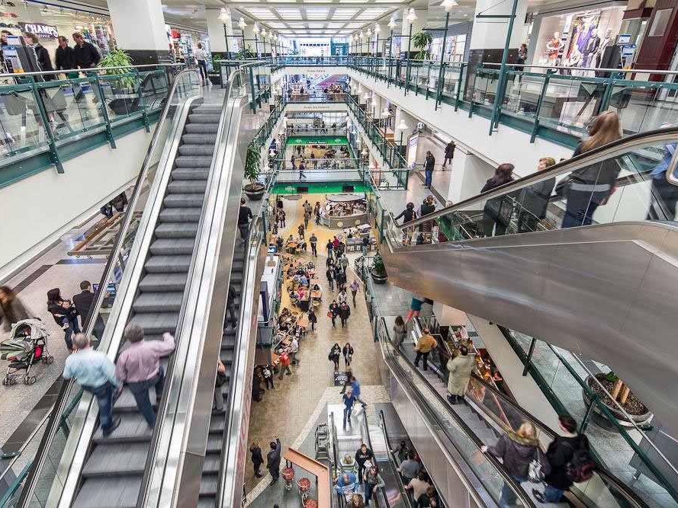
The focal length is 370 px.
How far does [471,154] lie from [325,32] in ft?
143

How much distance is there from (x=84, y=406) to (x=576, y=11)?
19.5 meters

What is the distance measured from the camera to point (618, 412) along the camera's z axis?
388 centimetres

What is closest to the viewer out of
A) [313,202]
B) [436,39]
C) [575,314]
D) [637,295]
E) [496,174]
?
[637,295]

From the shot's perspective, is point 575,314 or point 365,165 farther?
point 365,165

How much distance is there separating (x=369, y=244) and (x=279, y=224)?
625cm

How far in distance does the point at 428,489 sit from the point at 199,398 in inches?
201

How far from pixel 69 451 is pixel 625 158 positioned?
5.83 meters

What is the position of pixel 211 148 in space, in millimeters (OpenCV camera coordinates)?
(-2451, -2032, 7026)

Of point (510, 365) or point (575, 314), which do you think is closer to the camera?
point (575, 314)

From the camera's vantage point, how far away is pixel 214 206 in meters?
5.91

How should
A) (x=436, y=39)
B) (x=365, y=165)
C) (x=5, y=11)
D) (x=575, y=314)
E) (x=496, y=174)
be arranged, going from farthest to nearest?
(x=436, y=39) > (x=365, y=165) > (x=5, y=11) > (x=496, y=174) > (x=575, y=314)

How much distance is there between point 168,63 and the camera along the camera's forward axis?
9.34 m

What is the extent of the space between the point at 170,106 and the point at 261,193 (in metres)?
5.80

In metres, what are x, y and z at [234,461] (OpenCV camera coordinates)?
(-1.64, 3.24, 5.73)

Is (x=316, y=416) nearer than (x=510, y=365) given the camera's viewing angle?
No

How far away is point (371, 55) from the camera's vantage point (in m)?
29.7

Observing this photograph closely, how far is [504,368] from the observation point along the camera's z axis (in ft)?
20.8

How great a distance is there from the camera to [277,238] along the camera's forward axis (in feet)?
60.0

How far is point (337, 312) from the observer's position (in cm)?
1346

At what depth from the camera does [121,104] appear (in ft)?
21.1

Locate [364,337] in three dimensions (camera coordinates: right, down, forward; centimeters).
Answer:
(88, 297, 1322)

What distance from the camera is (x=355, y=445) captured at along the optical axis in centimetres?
939
